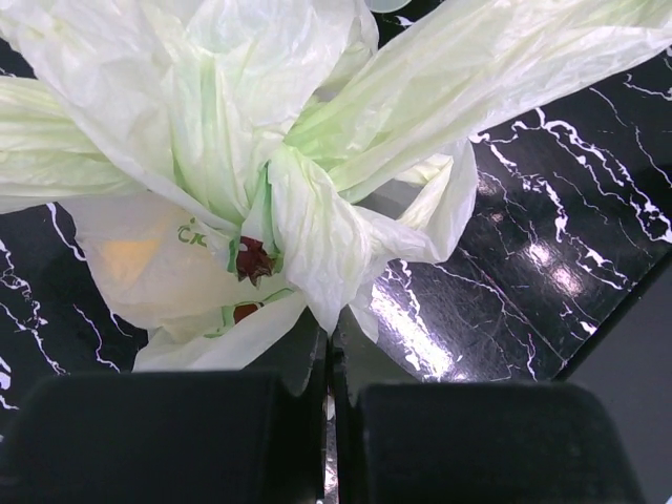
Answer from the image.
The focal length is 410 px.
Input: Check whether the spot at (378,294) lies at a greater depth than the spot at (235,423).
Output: Yes
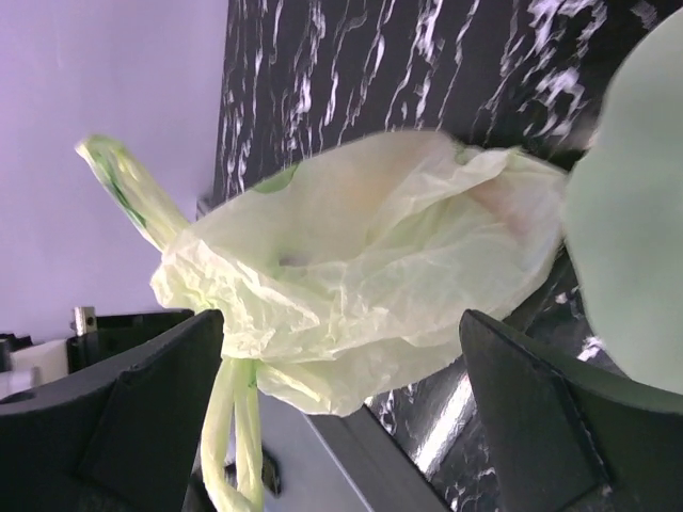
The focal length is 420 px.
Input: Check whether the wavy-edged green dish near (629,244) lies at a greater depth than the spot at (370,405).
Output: No
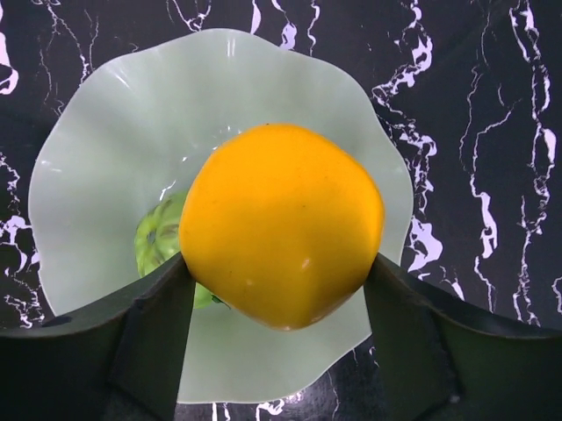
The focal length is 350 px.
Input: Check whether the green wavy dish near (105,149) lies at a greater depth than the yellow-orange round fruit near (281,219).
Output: Yes
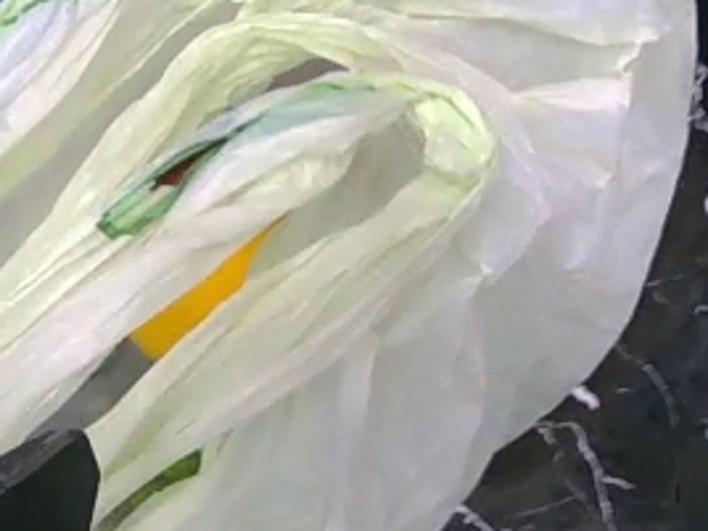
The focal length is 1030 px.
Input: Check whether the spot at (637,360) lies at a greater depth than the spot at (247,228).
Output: Yes
